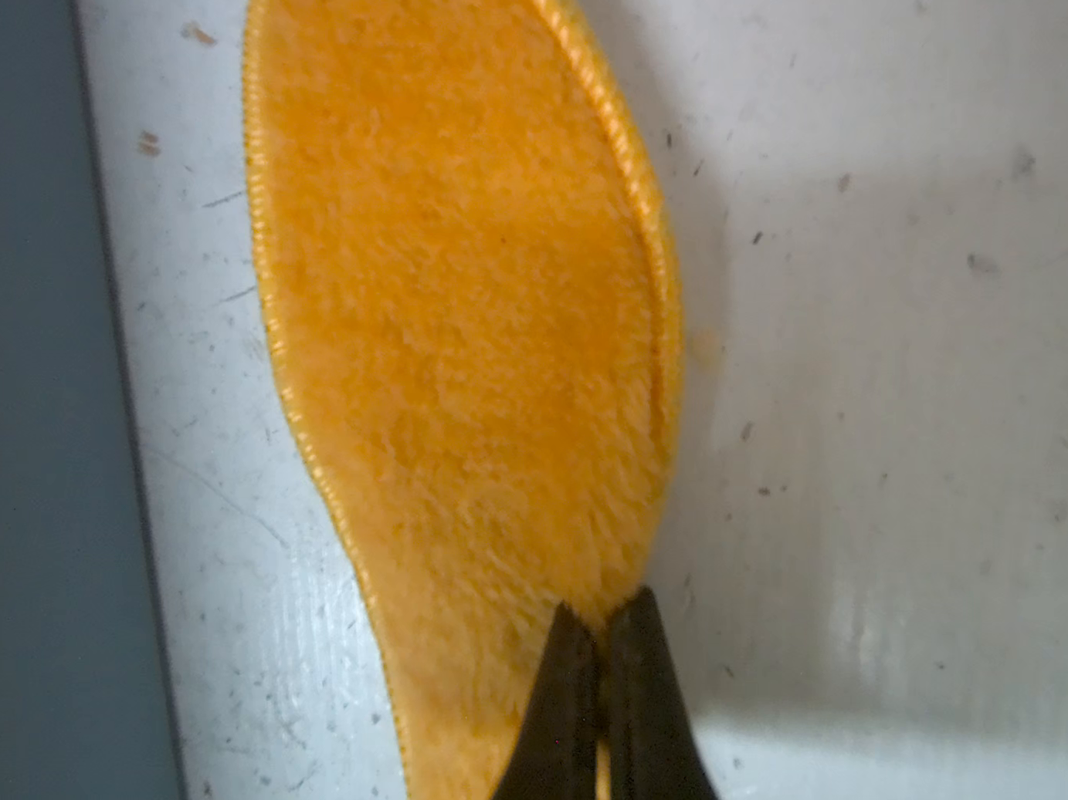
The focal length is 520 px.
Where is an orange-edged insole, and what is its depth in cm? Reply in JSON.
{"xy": [469, 268], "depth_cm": 8.9}
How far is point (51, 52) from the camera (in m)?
0.105
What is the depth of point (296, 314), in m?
0.098
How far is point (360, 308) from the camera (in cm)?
9.5
